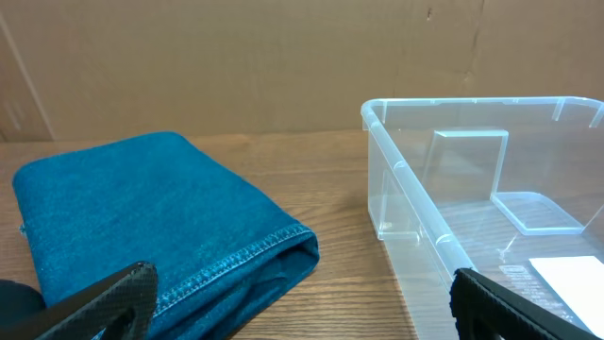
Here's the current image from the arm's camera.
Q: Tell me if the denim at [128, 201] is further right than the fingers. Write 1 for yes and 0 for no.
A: 0
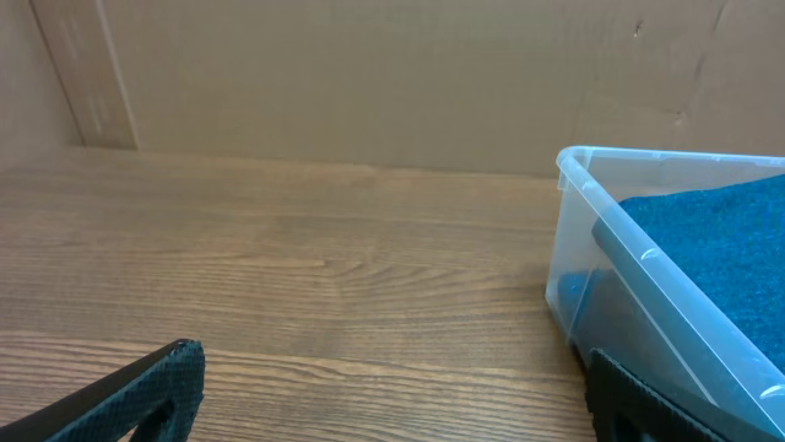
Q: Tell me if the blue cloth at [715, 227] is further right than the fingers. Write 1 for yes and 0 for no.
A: 1
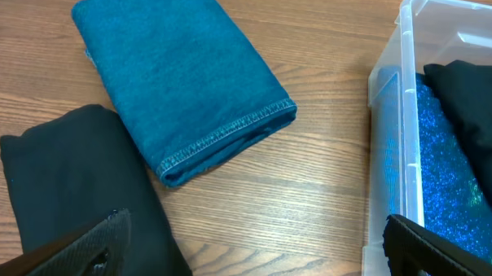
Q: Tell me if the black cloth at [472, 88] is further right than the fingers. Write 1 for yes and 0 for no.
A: 1
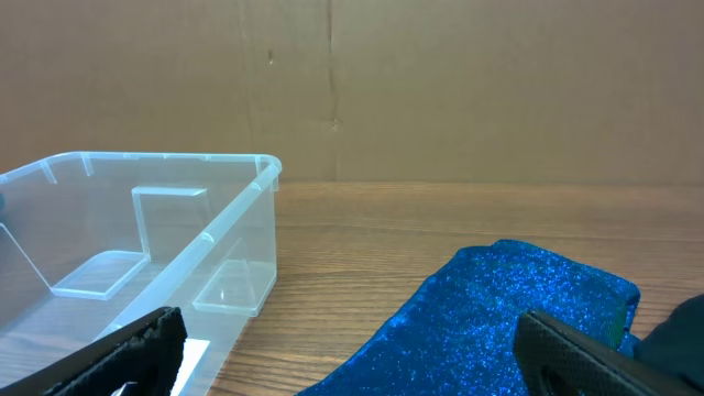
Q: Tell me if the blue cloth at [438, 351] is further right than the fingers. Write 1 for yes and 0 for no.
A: 1
